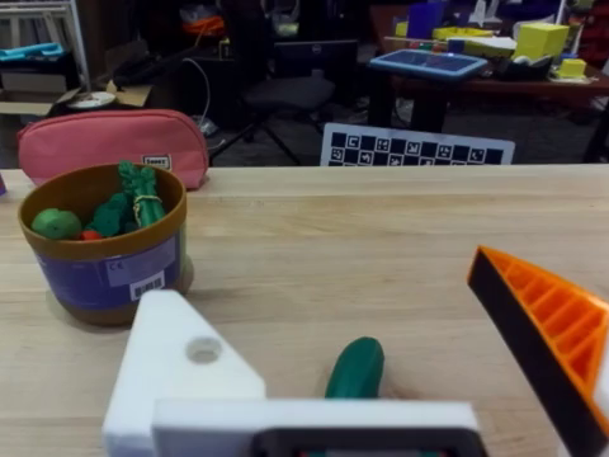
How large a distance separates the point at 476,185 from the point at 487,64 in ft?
3.52

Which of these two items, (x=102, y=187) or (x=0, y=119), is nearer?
(x=102, y=187)

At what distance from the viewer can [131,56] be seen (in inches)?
132.75

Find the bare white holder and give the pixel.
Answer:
[183, 362]

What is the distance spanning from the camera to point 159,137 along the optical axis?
580 mm

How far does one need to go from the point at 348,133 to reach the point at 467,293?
129.2 cm

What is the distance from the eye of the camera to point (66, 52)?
3.01 meters

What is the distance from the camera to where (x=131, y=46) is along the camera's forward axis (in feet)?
10.99

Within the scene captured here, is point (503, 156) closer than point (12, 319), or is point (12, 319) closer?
point (12, 319)

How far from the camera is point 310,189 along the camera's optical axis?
620 mm

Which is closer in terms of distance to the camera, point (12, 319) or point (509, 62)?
point (12, 319)

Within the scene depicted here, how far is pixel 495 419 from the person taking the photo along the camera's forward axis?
1.123 feet

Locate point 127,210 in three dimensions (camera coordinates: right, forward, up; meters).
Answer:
(-0.171, 0.432, 0.018)

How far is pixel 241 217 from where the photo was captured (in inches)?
21.80

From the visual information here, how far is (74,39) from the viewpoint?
10.417ft

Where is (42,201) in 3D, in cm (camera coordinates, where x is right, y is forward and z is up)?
(-24.3, 40.8, 2.5)

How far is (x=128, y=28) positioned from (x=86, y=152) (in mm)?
3483

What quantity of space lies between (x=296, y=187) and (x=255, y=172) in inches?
2.85
